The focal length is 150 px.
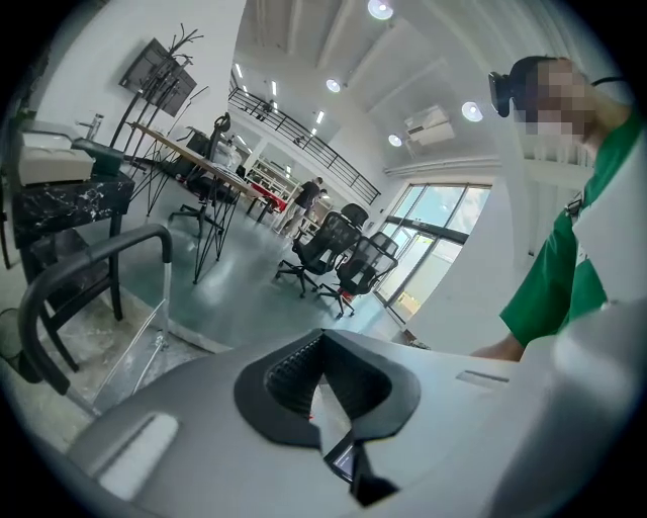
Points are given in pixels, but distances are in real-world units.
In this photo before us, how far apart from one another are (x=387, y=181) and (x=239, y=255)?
285.03 inches

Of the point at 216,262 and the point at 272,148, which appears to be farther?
the point at 272,148

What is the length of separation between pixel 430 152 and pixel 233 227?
686.1cm

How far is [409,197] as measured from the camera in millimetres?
5295

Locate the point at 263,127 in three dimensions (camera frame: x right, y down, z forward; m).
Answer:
(-2.152, -4.744, 4.414)

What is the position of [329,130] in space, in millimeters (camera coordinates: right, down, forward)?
(286, -5319, 5304)

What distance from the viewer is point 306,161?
5.34 meters

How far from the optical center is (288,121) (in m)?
4.80

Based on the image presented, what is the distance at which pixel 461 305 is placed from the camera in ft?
7.22

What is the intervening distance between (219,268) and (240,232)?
1153 mm

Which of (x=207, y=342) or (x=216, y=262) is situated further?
(x=216, y=262)

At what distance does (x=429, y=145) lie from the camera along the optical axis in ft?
13.53

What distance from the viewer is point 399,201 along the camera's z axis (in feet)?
18.62

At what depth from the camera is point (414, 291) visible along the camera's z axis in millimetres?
3506

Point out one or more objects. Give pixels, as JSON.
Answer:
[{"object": "cart handle", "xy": [91, 252]}]

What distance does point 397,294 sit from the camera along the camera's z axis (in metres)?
3.87

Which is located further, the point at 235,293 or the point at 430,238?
the point at 430,238

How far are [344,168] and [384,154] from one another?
6.747ft
